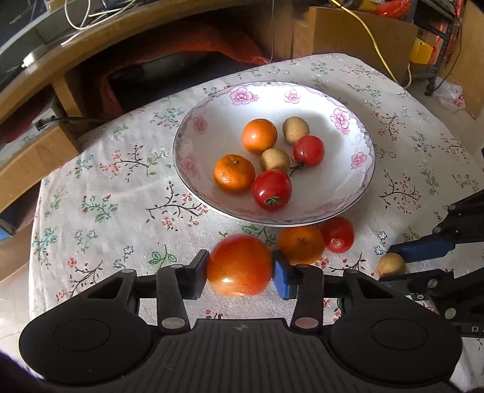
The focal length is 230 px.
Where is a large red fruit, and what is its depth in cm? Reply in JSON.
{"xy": [239, 267], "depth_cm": 12.7}
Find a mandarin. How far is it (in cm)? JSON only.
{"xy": [259, 134], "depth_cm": 18.8}
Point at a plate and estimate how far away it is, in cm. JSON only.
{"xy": [209, 133], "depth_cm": 22.0}
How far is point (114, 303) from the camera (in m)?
0.063
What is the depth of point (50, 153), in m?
0.212
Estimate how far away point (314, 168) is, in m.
0.198
